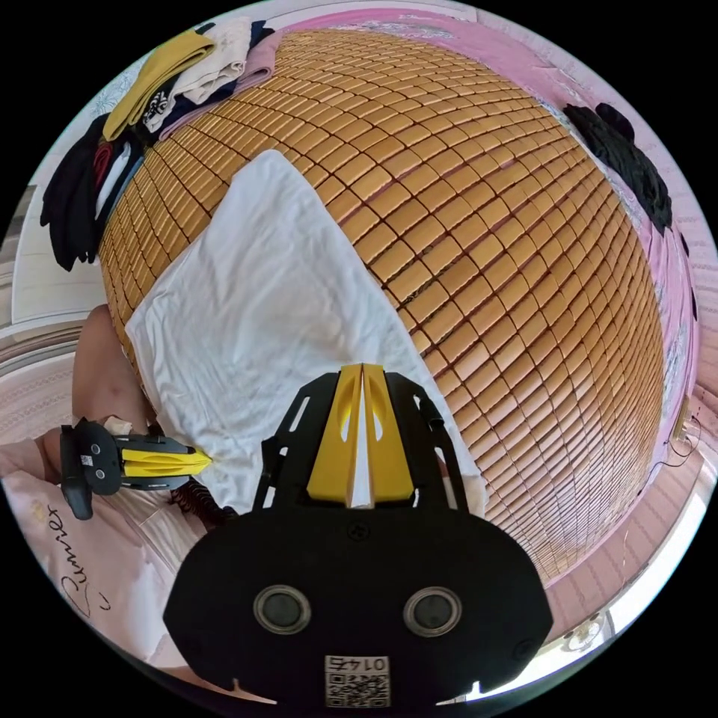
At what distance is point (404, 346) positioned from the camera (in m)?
0.19

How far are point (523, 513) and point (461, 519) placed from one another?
13.61 inches

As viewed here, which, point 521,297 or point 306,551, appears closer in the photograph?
point 306,551

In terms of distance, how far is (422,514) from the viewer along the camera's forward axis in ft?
0.15

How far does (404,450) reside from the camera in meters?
0.07

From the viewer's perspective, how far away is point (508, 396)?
194mm

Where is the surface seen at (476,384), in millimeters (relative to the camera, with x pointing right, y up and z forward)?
(119, -19, 195)

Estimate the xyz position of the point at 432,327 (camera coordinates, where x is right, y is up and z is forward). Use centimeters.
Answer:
(6.8, 3.6, 18.8)

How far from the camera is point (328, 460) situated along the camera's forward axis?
2.65 inches

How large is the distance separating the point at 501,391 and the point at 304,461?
0.698 feet

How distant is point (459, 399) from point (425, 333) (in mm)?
76

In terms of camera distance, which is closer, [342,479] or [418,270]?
[342,479]

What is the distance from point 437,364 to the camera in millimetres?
194

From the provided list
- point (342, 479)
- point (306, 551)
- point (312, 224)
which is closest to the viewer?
point (306, 551)

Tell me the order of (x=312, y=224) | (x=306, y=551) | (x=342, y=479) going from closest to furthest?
(x=306, y=551), (x=342, y=479), (x=312, y=224)

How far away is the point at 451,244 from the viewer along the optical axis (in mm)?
170

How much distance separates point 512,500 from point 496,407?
0.17m

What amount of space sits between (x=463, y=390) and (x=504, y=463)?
123 millimetres

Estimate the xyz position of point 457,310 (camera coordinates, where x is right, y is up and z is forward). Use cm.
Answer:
(9.2, 5.3, 18.3)

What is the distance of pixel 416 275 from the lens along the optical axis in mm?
180

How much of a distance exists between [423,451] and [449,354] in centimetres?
14.4

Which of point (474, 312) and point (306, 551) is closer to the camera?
point (306, 551)

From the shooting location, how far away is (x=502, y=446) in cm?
20.5
